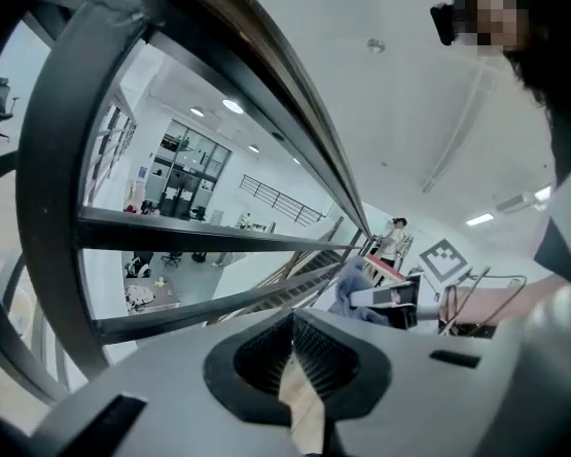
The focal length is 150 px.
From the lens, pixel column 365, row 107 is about two hundred seventy-six centimetres away.
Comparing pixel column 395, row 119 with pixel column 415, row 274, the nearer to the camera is pixel column 415, row 274.
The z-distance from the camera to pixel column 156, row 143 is five hundred sixteen centimetres.
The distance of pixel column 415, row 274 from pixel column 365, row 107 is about four hundred sixteen centimetres.
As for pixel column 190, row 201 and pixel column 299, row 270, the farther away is pixel column 190, row 201.
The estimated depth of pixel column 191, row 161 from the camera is six hundred ninety-five centimetres.
